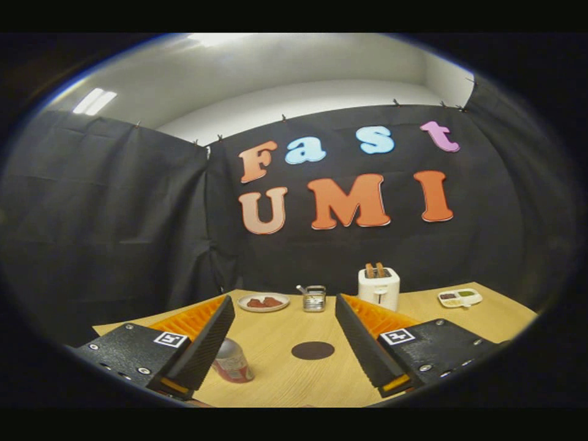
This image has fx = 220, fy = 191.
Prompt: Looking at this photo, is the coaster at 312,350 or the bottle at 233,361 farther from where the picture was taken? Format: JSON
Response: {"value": "coaster"}

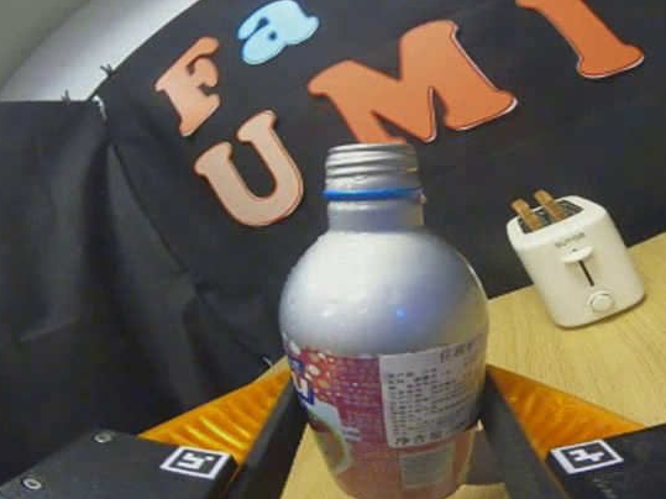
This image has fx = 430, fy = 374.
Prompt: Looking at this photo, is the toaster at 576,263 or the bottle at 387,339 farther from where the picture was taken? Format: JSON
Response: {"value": "toaster"}

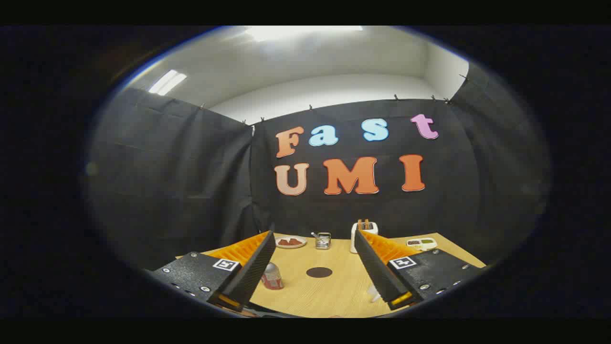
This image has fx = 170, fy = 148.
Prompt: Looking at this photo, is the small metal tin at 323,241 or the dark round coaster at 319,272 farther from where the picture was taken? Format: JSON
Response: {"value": "small metal tin"}

